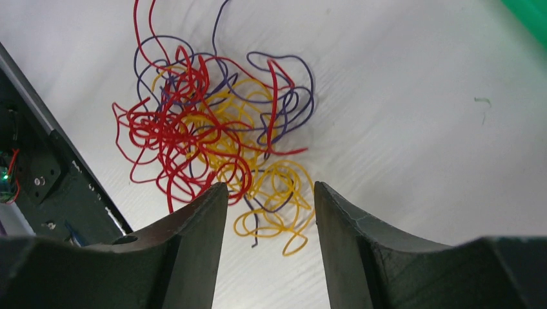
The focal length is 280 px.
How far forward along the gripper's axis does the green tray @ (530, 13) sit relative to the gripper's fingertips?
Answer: 70 mm forward.
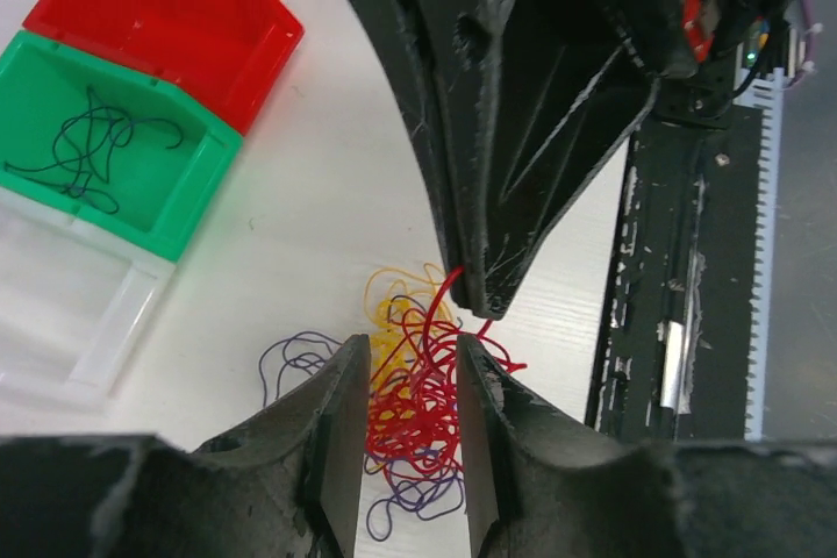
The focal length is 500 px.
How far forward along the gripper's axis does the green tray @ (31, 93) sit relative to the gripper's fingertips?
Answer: 297 mm forward.
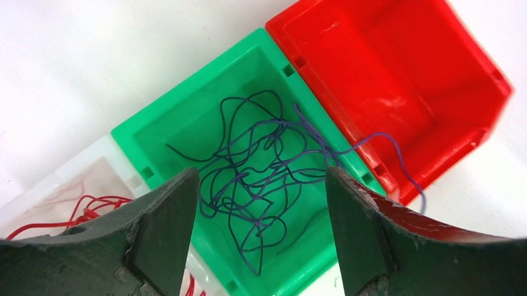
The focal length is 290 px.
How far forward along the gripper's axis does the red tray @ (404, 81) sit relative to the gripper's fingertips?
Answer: 132 mm forward.
